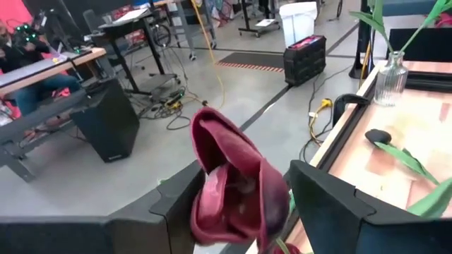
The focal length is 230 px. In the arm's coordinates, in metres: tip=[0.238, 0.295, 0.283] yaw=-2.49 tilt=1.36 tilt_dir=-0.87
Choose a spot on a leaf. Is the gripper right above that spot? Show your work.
Leaf: pixel (402, 156)
Where the gripper would land: (249, 168)
Offset right in the image ~ 0.253 m
Offset up in the image ~ 0.242 m
Image right, in the arm's axes = (cos(yaw), sin(yaw)) = (cos(-2.49), sin(-2.49)) = (-0.795, -0.606)
Image up, in the arm's axes = (-sin(yaw), cos(yaw)) = (0.606, -0.795)
Move = offset right * image right + offset up * image up = 0.253 * (-0.795, -0.606) + 0.242 * (0.606, -0.795) = (-0.054, -0.346) m
New position = tip + move = (0.238, 0.295) + (-0.054, -0.346) = (0.184, -0.051) m
Length of the move = sqrt((-0.054)**2 + (-0.346)**2) = 0.350 m
Lined up (within 0.02 m)? 0.350 >= 0.02, so no
